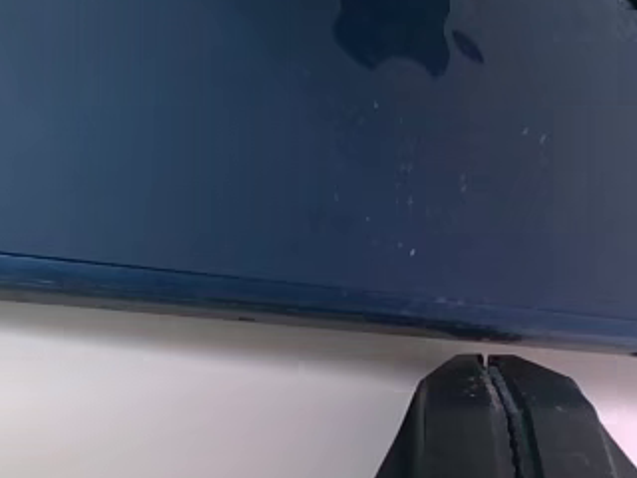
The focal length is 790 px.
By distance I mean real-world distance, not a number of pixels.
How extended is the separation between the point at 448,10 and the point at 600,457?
64mm

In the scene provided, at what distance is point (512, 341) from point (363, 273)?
22 millimetres

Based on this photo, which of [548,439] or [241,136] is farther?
[241,136]

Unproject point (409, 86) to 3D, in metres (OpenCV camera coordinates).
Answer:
(0.012, -0.019, 0.103)

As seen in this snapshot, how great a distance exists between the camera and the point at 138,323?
10.3cm

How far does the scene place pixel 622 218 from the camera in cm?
10.5

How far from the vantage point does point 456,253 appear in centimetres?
9.8

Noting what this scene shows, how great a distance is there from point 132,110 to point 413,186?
0.03 metres

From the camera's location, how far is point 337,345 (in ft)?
0.35

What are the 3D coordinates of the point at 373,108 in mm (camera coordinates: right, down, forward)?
(7, -16, 101)

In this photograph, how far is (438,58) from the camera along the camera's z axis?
0.10 metres

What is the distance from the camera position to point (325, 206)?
9.6cm

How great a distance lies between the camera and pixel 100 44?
97 mm

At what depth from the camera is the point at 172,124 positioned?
0.10 metres

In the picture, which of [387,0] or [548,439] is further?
[387,0]

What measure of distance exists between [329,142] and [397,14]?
20mm

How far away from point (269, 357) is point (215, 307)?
14 mm

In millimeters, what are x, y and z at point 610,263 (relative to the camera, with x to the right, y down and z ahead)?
(40, 3, 103)

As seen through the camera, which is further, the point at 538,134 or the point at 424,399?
the point at 538,134

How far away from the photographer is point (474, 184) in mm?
101

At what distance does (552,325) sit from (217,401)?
44mm
